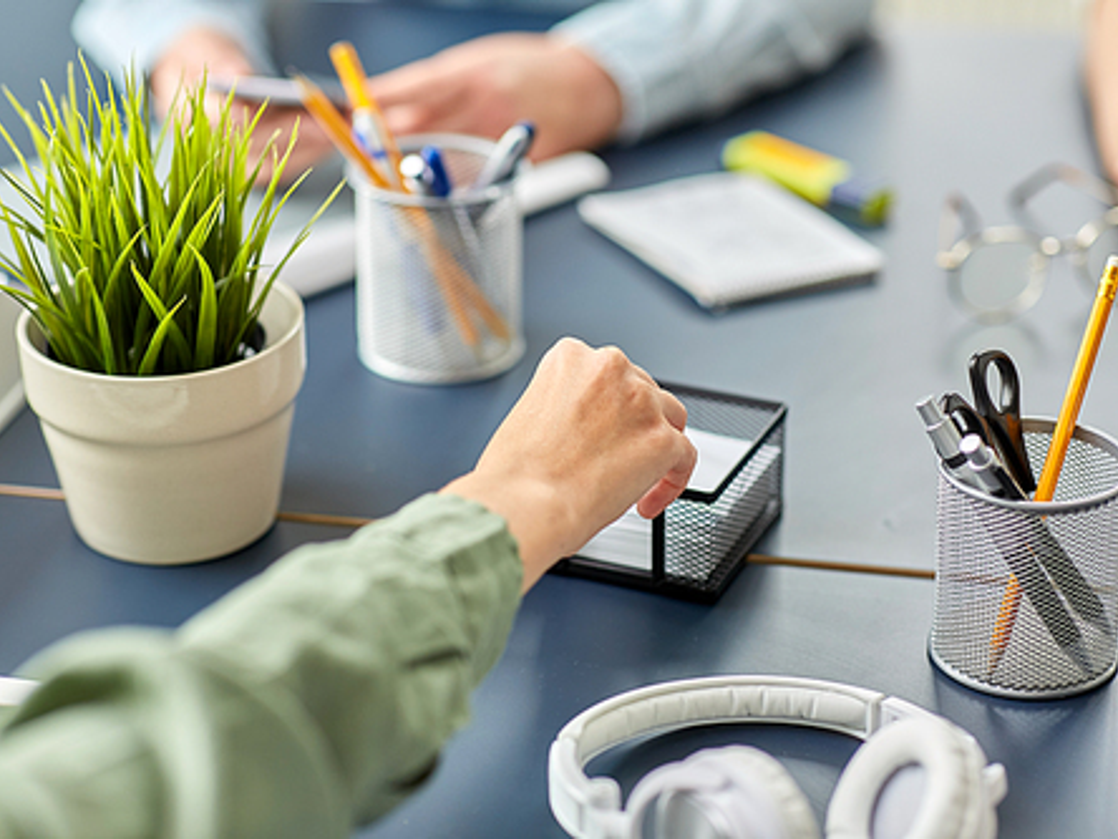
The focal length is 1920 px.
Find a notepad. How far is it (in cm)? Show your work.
Pixel: (731, 238)
Edge pixels: (577, 207), (882, 263)
Size in pixels = sqrt((882 - 577)**2 + (263 - 207)**2) = 310 px
True size ~ 18.8 cm
Distance = focal length * true size / size in pixels = 1920 * 18.8 / 310 = 116.4 cm
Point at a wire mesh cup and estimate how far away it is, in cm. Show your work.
Pixel: (1036, 575)
Edge pixels: (993, 694), (1089, 429)
Size in pixels = sqrt((1089 - 993)**2 + (694 - 429)**2) = 282 px
True size ~ 11.2 cm
Distance = focal length * true size / size in pixels = 1920 * 11.2 / 282 = 76.3 cm
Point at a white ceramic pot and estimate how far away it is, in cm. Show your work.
Pixel: (172, 444)
Edge pixels: (56, 472), (290, 416)
Size in pixels = sqrt((290 - 56)**2 + (472 - 416)**2) = 241 px
True size ~ 10.5 cm
Distance = focal length * true size / size in pixels = 1920 * 10.5 / 241 = 83.7 cm
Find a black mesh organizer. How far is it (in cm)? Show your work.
Pixel: (701, 515)
Edge pixels: (638, 585), (784, 406)
Size in pixels = sqrt((784 - 638)**2 + (585 - 406)**2) = 231 px
True size ~ 10.2 cm
Distance = focal length * true size / size in pixels = 1920 * 10.2 / 231 = 84.8 cm
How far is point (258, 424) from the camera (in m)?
0.84
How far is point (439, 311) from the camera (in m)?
1.01
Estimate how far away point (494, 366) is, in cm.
102.6
